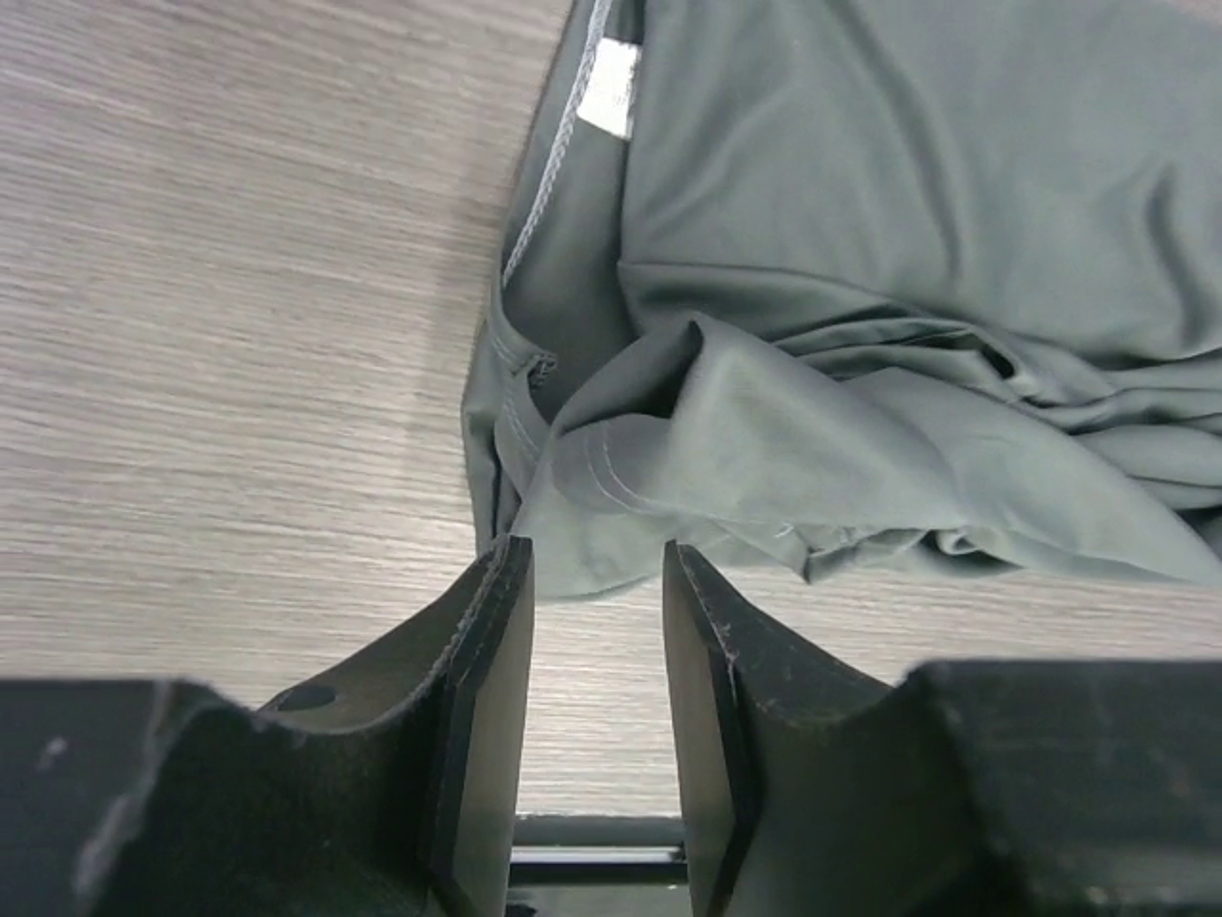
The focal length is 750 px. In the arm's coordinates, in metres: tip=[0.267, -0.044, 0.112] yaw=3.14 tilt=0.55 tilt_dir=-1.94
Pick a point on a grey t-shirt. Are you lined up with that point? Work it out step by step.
Grey t-shirt: at (881, 297)
Where the gripper would land: (563, 483)
Offset right in the picture ≈ 0.116 m
Offset up in the picture ≈ 0.033 m
Picture right, in the arm's axes = (cos(yaw), sin(yaw)) = (cos(3.14), sin(3.14)) = (-1.000, 0.002)
Picture up, in the arm's axes = (-sin(yaw), cos(yaw)) = (-0.002, -1.000)
Move = offset right × picture right + offset up × picture up = 0.116 × (-1.000, 0.002) + 0.033 × (-0.002, -1.000) = (-0.116, -0.033) m
Target = tip + move = (0.267, -0.044) + (-0.116, -0.033) = (0.151, -0.077) m
Distance to move = √((-0.116)² + (-0.033)²) = 0.121 m
Lined up (within 0.02 m)? 0.121 ≥ 0.02, so no
